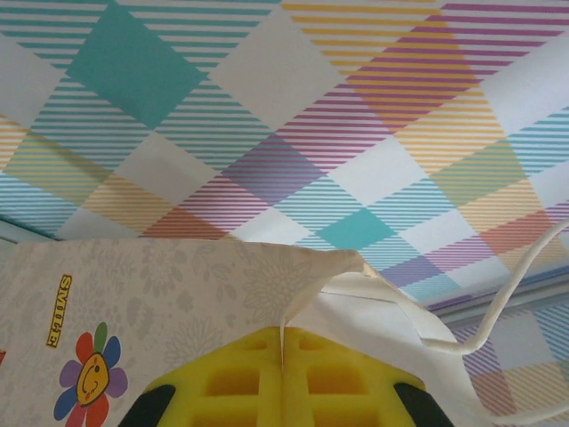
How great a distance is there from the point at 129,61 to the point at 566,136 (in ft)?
1.47

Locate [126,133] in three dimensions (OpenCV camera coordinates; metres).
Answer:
(-0.157, -0.083, 0.357)

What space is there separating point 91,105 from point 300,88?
19.8 cm

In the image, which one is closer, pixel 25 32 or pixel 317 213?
pixel 25 32

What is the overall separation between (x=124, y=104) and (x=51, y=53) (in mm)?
67

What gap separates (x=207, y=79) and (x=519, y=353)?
2.376ft

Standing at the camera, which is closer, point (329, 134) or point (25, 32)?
point (25, 32)

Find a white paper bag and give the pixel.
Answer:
(179, 294)

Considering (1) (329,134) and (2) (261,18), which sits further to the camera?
(1) (329,134)

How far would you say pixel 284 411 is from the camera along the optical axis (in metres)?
0.06

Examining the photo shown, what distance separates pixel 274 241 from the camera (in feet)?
1.73

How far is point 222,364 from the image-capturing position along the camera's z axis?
7.1 centimetres

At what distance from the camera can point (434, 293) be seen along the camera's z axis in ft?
2.27

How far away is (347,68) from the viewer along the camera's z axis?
12.02 inches

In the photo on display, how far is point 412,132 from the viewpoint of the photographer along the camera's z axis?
0.36m

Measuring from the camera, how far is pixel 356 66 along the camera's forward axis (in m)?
0.30

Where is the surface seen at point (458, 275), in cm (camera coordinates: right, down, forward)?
(32.5, 11.0, 63.1)

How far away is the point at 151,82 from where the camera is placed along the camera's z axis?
311mm
